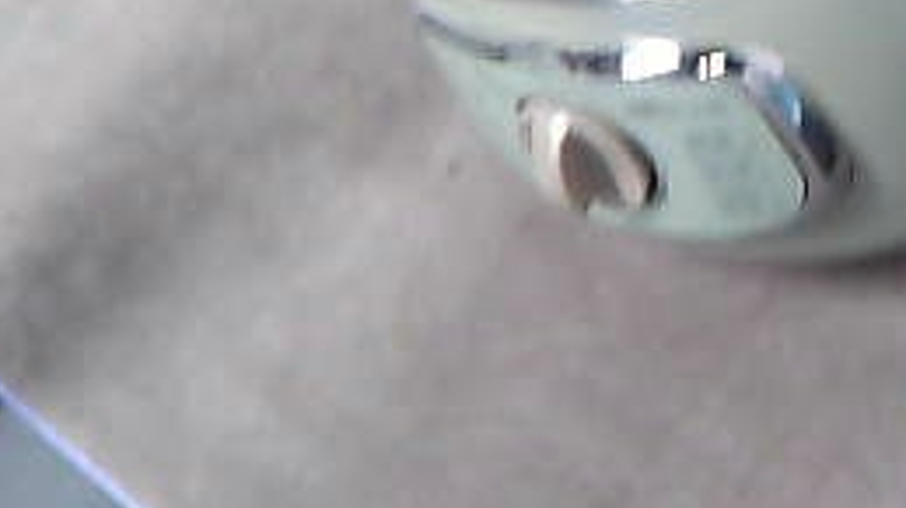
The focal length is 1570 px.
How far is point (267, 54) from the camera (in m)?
0.61
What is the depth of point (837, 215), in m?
0.40
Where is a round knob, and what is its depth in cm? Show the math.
Location: (589, 162)
Edge pixels: (522, 137), (652, 189)
Size in the image = √((652 - 522)² + (189 - 137)²) = 140 px
Physical size ≈ 3.5 cm
Distance from the camera = focal length · physical size / size in the image = 1570 · 3.5 / 140 = 39.2 cm
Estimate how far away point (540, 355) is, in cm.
48.1
